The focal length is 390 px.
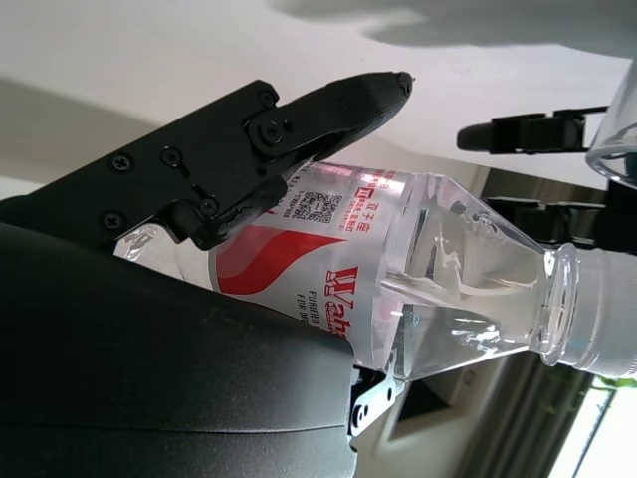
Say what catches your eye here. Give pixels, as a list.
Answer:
- bottle label (299,249)

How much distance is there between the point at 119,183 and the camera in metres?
0.074

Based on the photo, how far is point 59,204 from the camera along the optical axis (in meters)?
0.068

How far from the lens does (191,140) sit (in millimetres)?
81

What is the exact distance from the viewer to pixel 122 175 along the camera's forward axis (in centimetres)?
7.4
